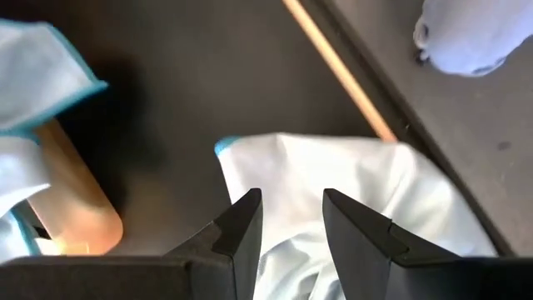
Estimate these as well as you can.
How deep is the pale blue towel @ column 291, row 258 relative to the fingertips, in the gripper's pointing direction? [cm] Around 5.7 cm
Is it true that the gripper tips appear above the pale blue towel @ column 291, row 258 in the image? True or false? True
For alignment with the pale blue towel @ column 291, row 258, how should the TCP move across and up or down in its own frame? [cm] 0.5 cm right and 8.0 cm down
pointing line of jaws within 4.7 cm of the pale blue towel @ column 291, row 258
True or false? False
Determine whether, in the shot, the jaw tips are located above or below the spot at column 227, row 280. Above
